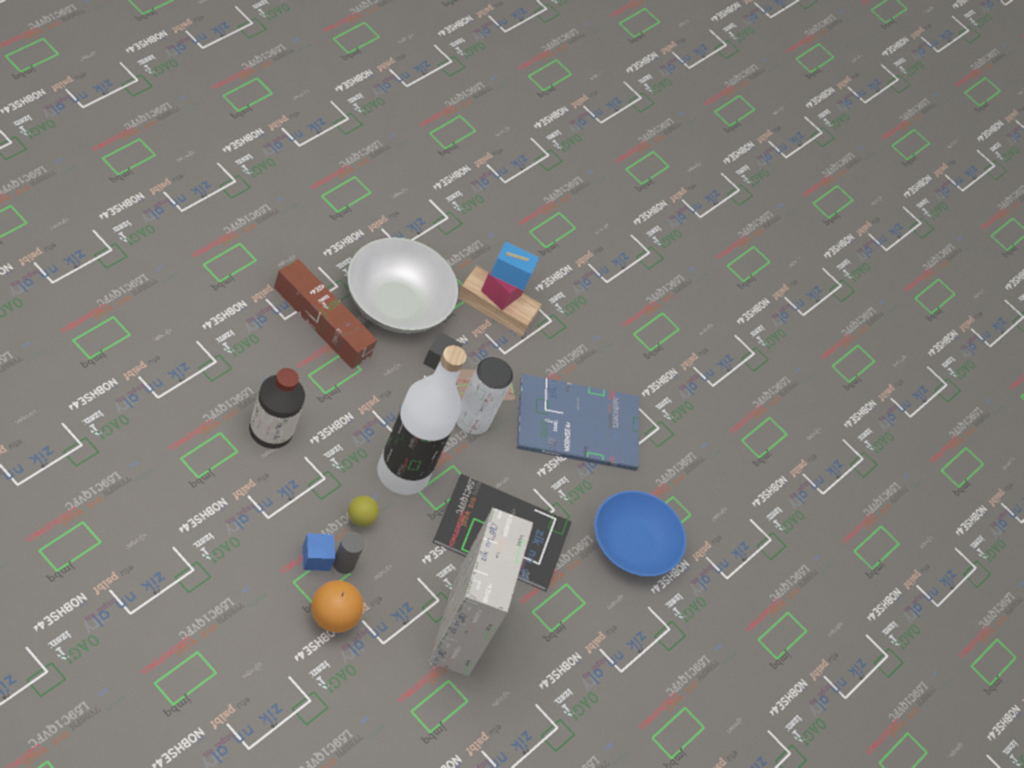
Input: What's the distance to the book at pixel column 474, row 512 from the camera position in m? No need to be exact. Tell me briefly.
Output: Roughly 2.6 m from the viewpoint.
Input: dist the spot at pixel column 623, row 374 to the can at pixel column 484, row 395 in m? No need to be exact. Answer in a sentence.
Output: It comes to 0.3 m.
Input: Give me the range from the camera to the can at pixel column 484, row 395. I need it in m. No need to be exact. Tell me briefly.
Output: Approximately 2.6 m.
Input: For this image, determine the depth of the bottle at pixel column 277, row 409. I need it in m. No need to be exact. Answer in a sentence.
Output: The depth is 2.5 m.
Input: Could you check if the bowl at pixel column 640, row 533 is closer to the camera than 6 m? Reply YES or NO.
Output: YES
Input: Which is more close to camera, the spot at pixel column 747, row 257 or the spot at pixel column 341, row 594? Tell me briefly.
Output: Looks like the spot at pixel column 341, row 594.
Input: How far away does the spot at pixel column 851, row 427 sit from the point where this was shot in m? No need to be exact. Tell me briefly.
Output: Estimated at 2.9 m.
